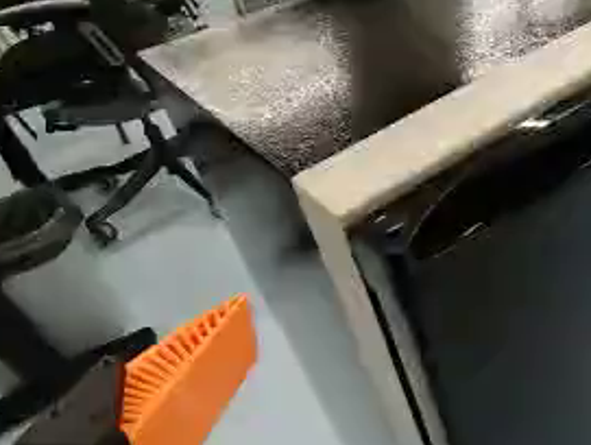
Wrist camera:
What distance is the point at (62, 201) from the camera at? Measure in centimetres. 130.5
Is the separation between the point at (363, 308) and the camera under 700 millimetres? yes
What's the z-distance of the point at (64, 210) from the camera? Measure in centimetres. 128.2
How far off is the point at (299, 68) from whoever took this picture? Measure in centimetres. 39.1
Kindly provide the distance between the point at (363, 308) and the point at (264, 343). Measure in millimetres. 1016
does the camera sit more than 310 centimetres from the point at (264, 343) no
